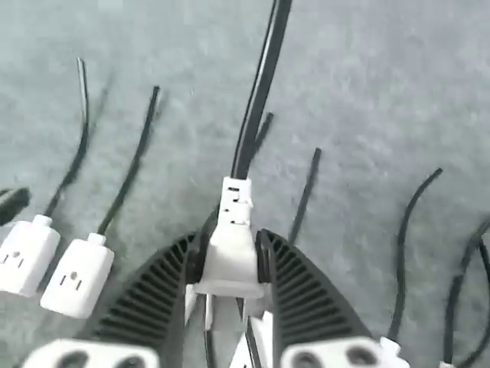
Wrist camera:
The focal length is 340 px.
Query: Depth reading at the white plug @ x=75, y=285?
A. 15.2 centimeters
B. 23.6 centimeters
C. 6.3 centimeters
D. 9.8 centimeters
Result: B
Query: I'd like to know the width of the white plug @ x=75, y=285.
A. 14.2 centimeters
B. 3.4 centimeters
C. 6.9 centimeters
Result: B
